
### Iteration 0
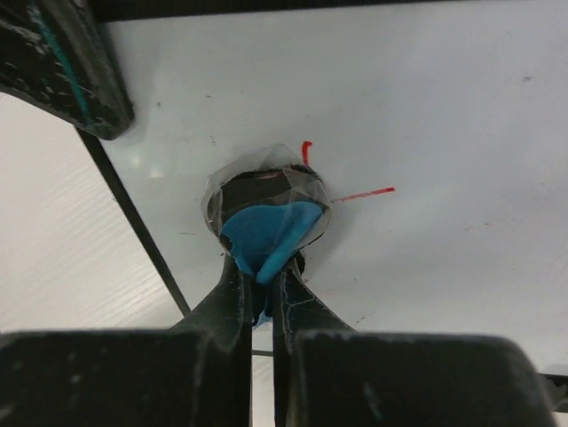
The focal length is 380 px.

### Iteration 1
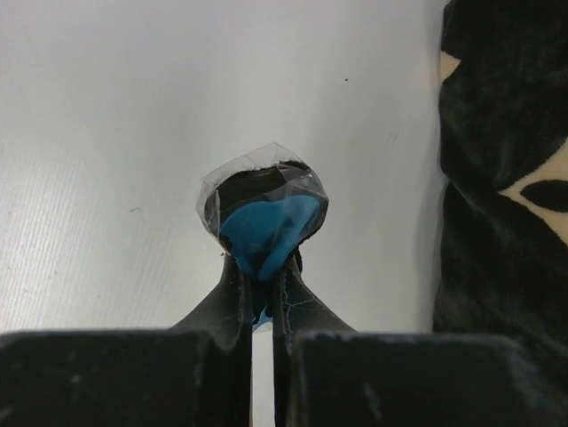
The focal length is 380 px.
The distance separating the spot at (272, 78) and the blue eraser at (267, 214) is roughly 32 cm.
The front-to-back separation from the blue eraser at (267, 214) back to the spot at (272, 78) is 29 cm.
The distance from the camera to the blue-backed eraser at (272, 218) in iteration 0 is 10 cm.
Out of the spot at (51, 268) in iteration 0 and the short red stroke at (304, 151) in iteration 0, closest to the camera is the short red stroke at (304, 151) in iteration 0.
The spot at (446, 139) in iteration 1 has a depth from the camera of 42 cm.
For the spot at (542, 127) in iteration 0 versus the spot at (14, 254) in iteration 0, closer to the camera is the spot at (542, 127) in iteration 0.
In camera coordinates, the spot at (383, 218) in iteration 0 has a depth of 13 cm.
